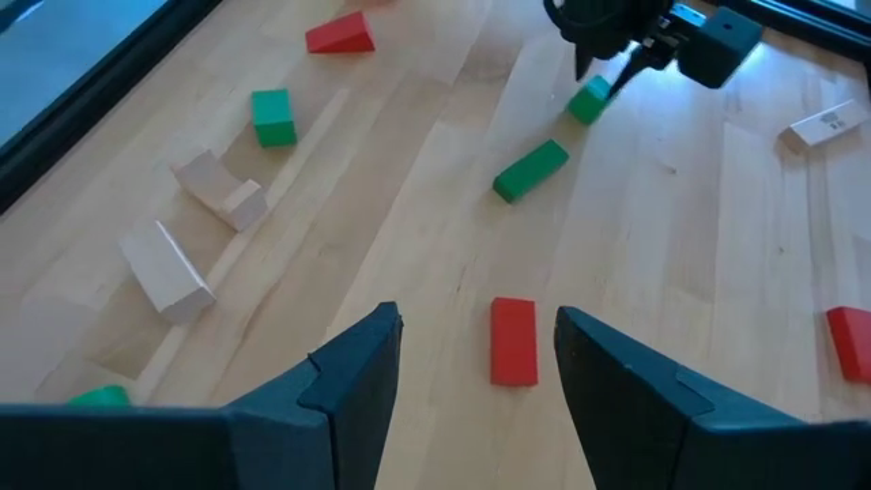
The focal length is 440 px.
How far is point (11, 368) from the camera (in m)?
0.267
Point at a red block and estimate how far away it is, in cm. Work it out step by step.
Pixel: (515, 340)
Opposite edges: (514, 298), (514, 387)
Span in pixels = 387 − 298 = 89 px
Physical span ≈ 6.4 cm
Distance from the camera = focal length × physical span / span in pixels = 440 × 6.4 / 89 = 31.6 cm
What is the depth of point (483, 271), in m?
0.352
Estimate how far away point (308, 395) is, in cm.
6.3
